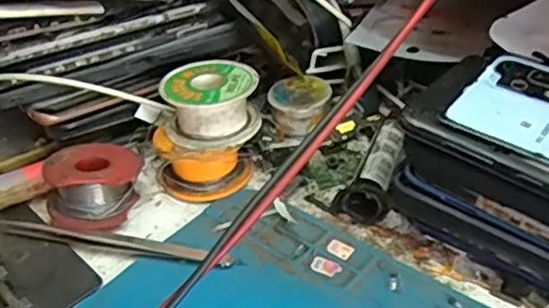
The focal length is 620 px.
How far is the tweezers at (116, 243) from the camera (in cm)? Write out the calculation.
Opposite edges: (2, 224), (232, 260)
Physical size parallel to the image plane ≈ 12.3 cm
Size in the image = √((232 − 2)² + (260 − 224)²) = 233 px
Depth = focal length × physical size ÷ size in the image = 620 × 12.3 ÷ 233 = 32.7 cm
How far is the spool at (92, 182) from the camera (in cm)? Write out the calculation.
Opposite edges: (41, 170), (141, 170)
Physical size parallel to the image plane ≈ 5.5 cm
Size in the image = 141 − 41 = 100 px
Depth = focal length × physical size ÷ size in the image = 620 × 5.5 ÷ 100 = 34.1 cm
